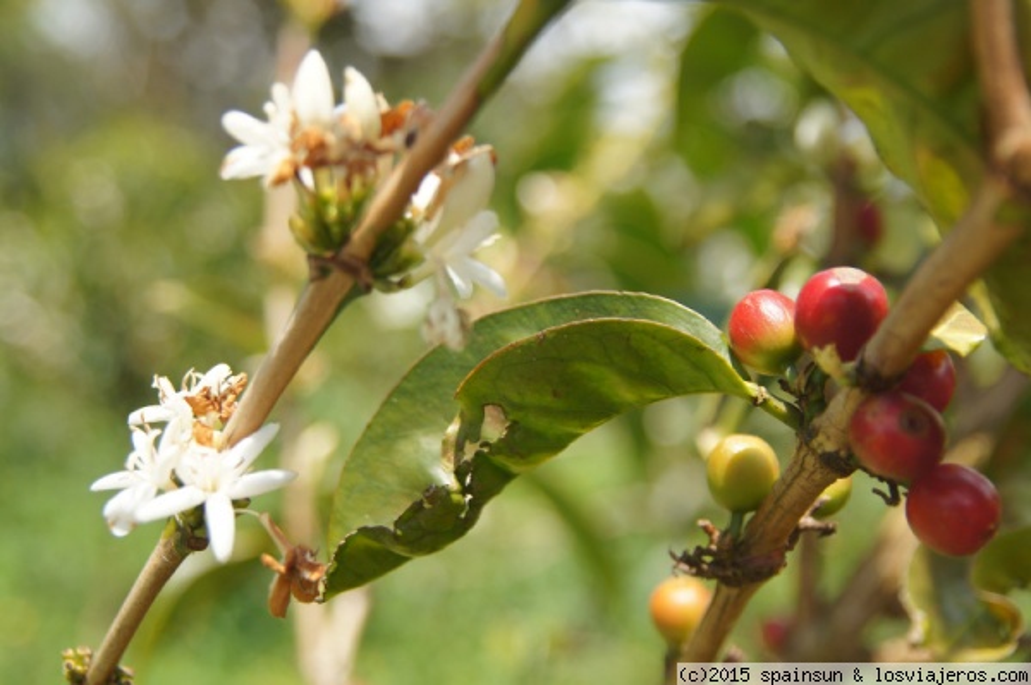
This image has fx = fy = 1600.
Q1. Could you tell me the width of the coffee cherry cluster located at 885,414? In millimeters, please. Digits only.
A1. 40

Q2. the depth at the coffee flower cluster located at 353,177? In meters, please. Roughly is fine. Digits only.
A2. 0.24

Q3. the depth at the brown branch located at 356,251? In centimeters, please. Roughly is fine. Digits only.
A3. 23

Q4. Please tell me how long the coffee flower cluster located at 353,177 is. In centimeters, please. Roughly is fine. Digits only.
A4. 5

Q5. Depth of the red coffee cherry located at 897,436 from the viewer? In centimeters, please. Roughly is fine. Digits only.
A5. 22

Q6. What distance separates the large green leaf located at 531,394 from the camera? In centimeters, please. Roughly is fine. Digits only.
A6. 26

